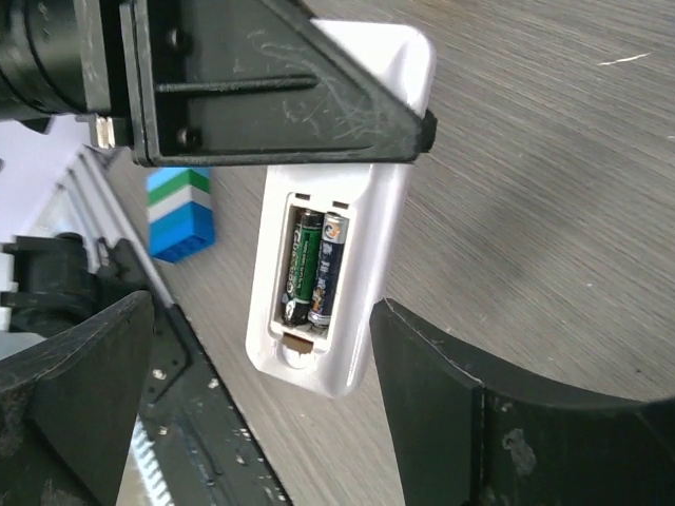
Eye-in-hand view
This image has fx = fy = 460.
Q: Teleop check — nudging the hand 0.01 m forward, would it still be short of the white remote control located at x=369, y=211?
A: Yes.
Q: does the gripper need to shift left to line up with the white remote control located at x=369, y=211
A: No.
